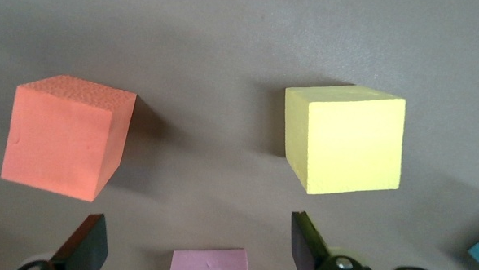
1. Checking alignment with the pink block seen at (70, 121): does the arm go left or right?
left
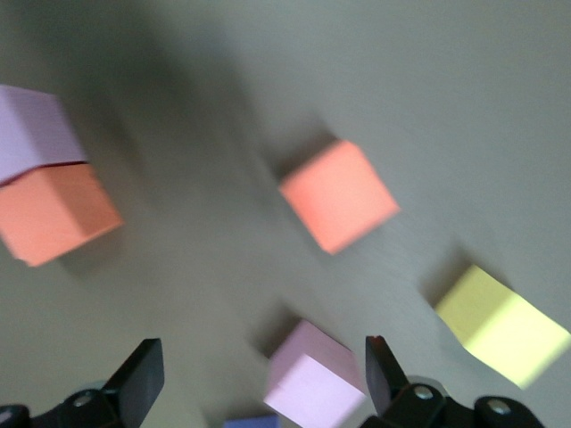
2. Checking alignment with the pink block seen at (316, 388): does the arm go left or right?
right
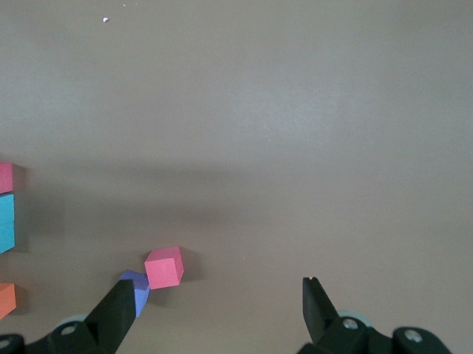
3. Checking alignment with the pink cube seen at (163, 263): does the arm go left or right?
left
